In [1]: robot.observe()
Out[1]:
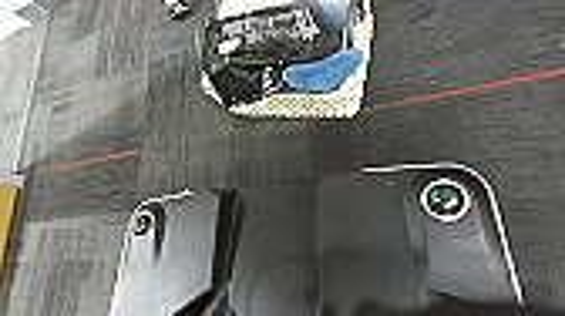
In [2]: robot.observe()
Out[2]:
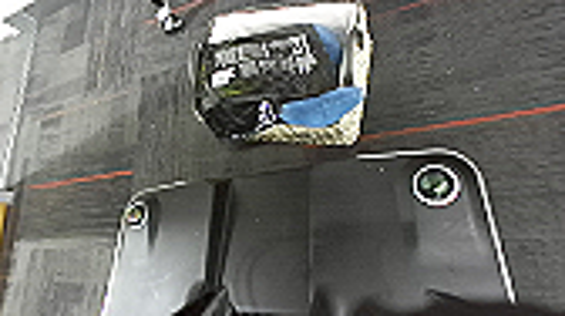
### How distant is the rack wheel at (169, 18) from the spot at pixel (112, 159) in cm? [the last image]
~54.8 centimetres

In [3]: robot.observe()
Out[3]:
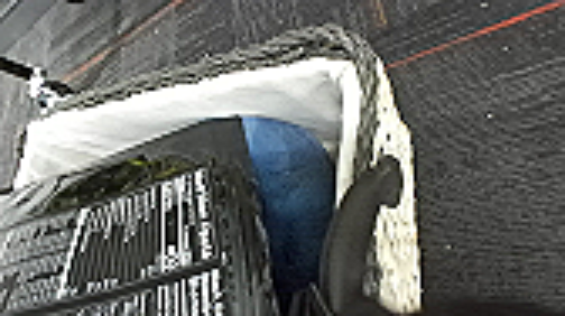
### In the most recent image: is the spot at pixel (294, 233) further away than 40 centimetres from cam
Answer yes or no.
no

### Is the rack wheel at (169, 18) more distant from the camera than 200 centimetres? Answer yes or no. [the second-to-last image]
no

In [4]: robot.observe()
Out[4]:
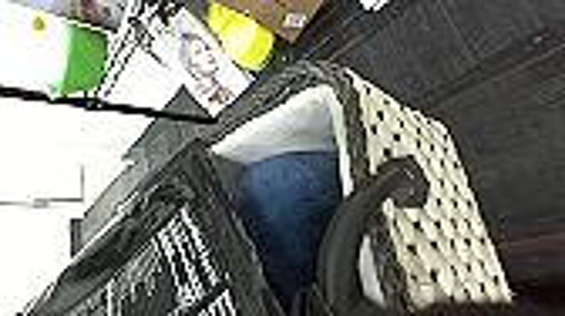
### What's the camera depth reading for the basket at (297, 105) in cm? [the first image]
~72.8 centimetres

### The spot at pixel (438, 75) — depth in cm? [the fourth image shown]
~69.7 centimetres

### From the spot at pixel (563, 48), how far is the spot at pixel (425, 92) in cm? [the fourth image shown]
~24.6 centimetres

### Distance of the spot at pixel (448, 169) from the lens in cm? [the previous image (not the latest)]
~26.6 centimetres

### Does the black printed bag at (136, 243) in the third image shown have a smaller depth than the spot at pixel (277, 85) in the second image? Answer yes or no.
yes

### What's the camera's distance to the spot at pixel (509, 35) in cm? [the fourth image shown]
~60.3 centimetres

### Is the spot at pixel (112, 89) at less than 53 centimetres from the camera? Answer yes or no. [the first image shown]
no

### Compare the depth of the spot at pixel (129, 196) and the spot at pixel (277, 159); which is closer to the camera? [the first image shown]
the spot at pixel (277, 159)

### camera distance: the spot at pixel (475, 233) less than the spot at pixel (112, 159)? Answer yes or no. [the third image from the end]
yes

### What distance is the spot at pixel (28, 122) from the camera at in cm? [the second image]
~138.0 centimetres

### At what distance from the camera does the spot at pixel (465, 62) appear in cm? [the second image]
~65.9 centimetres

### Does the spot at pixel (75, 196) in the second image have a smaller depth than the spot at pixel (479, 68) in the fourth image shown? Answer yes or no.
no

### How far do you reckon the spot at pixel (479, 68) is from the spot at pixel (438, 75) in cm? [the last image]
~8.1 centimetres

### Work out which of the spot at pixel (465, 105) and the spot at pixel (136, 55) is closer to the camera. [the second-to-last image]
the spot at pixel (465, 105)

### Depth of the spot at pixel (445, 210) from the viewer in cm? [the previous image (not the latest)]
~26.1 centimetres

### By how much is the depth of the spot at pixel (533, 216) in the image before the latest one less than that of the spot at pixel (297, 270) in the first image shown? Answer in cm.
24.3 centimetres

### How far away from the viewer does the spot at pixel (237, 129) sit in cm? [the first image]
~89.5 centimetres

